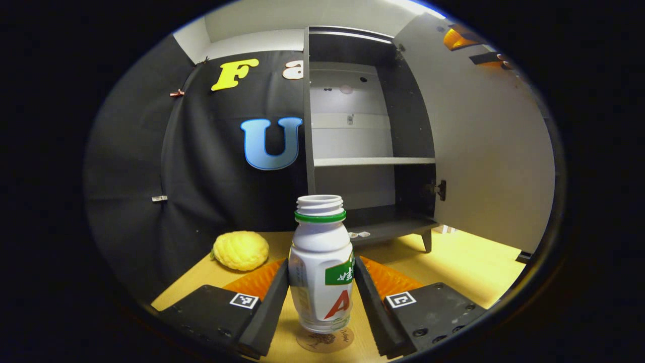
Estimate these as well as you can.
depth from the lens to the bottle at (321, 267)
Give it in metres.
roughly 0.100 m

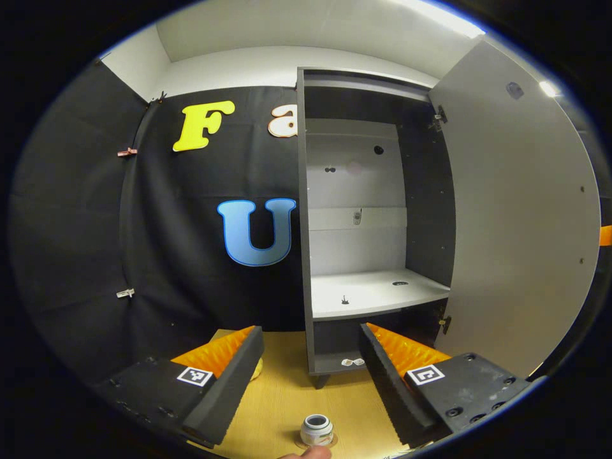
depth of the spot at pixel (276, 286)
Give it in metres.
roughly 0.773 m

